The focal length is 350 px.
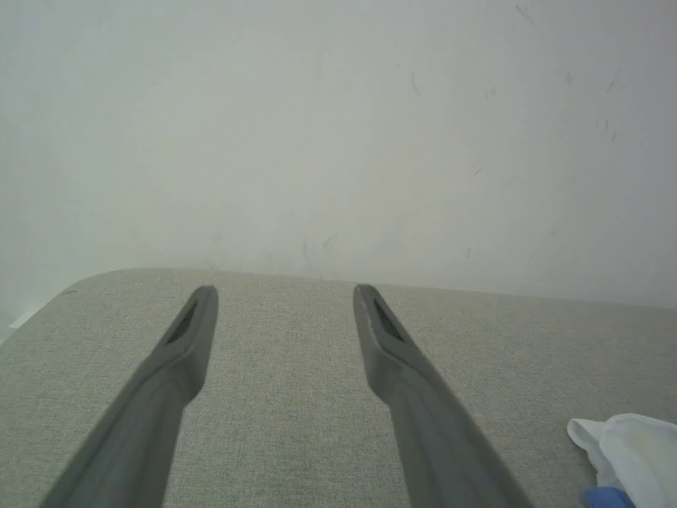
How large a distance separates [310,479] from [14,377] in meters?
0.258

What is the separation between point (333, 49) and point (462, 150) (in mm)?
231

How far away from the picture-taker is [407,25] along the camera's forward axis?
0.460 m

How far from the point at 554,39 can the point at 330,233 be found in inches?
15.52

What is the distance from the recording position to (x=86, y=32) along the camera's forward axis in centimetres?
42.8

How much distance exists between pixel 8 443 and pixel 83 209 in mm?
441

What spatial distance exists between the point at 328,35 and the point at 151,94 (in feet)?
0.840

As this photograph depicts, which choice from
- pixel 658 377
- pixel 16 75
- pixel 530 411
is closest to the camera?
pixel 530 411

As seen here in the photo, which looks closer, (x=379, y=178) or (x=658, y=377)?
(x=658, y=377)

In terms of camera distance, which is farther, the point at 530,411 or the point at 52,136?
the point at 52,136

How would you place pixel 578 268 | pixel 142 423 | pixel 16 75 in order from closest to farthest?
pixel 142 423 → pixel 16 75 → pixel 578 268

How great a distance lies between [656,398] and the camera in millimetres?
298

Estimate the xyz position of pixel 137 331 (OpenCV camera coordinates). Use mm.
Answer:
(-193, 74, 310)

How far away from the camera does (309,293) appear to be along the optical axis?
0.397 m

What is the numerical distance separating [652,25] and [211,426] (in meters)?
0.690

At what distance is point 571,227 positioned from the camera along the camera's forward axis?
0.594 m

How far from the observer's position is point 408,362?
0.260 feet

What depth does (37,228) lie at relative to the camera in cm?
53.9

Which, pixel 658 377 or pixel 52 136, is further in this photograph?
pixel 52 136

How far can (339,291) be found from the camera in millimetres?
410

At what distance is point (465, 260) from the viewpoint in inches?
24.12

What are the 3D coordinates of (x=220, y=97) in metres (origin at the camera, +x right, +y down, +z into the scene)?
(-0.166, -0.221, 0.478)

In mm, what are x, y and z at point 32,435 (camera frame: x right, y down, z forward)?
(-206, 123, 202)
